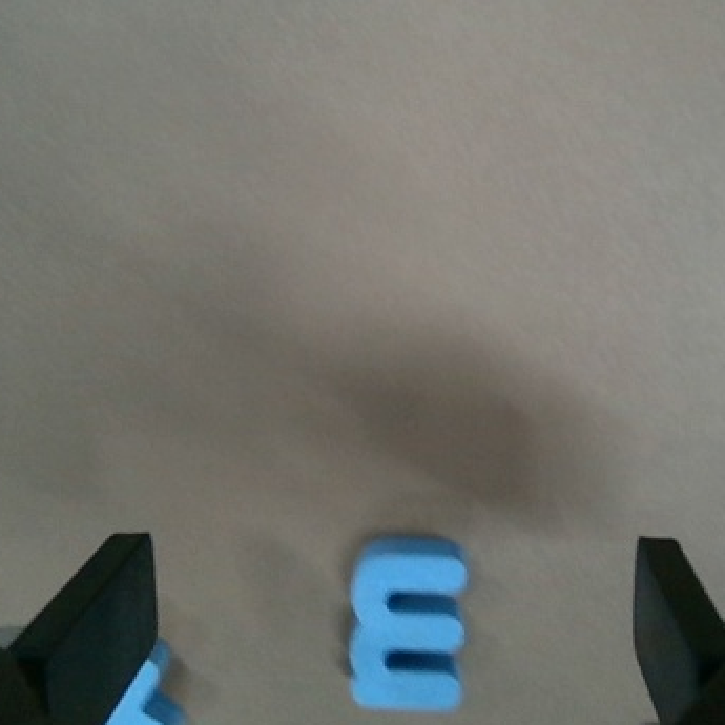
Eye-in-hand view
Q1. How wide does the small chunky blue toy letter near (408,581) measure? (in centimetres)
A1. 2.2 cm

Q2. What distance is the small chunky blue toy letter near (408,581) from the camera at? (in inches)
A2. 6.7 in

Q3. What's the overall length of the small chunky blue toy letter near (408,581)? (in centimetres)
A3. 3.7 cm

